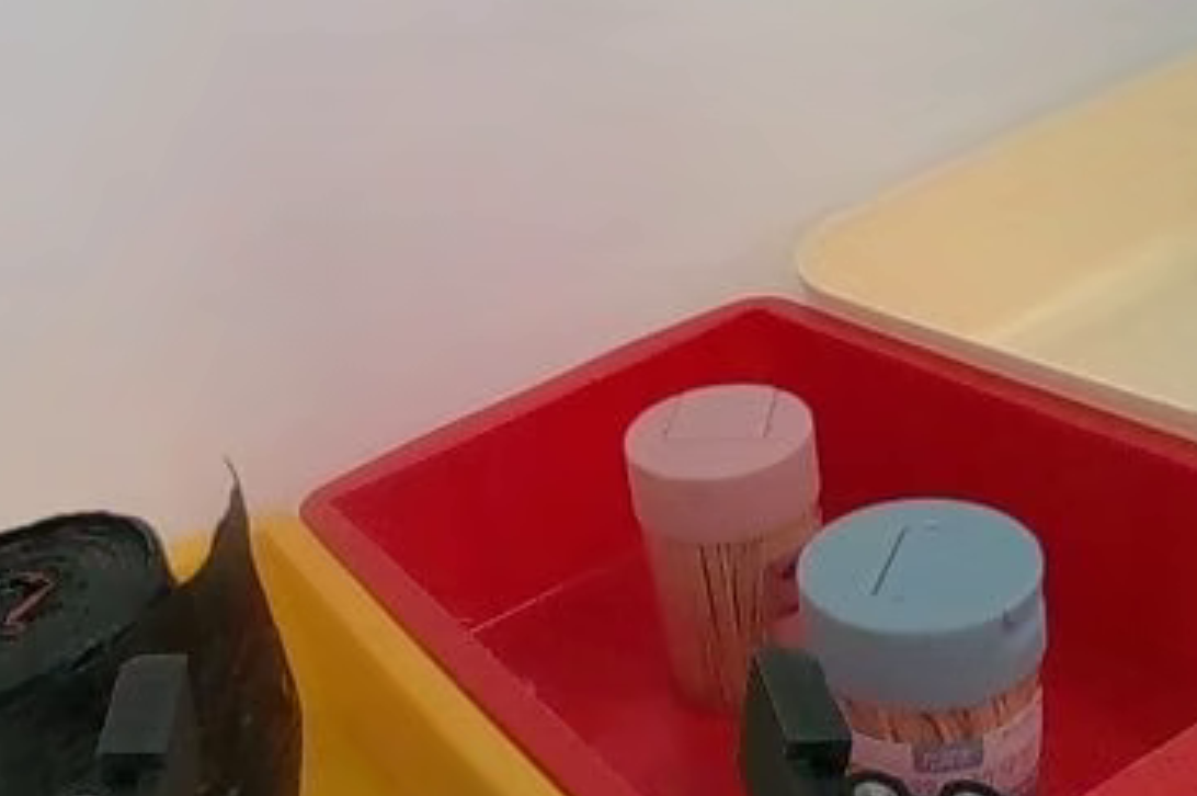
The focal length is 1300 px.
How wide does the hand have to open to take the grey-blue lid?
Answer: 1.9 inches.
